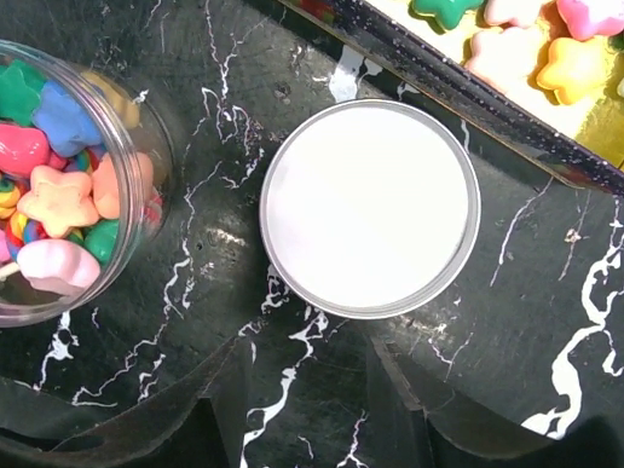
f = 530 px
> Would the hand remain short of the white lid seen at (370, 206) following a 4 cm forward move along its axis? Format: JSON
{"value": true}
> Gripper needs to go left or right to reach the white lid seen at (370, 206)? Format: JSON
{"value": "right"}
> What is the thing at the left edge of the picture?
A clear jar of colorful pieces
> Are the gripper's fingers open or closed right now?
They're open
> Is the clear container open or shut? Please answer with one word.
Open
